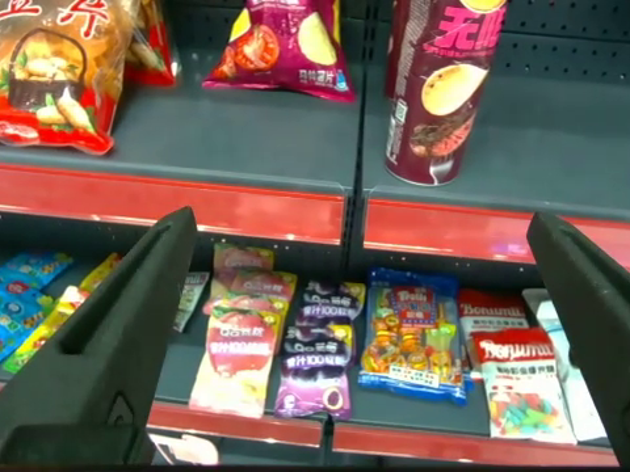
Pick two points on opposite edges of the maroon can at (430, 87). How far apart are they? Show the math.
Real span ≈ 6.3 cm
Opposite edges: (395, 82), (481, 95)
Span in pixels = √((481 - 395)² + (95 - 82)²) = 87 px
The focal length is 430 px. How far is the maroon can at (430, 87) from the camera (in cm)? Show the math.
Distance from the camera = focal length × real span / span in pixels = 430 × 6.3 / 87 = 31.1 cm
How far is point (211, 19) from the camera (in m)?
0.530
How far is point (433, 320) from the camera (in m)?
0.705
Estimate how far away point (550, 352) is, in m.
0.662
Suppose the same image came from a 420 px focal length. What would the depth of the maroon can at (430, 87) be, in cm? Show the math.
Distance from the camera = focal length × real span / span in pixels = 420 × 6.3 / 87 = 30.4 cm
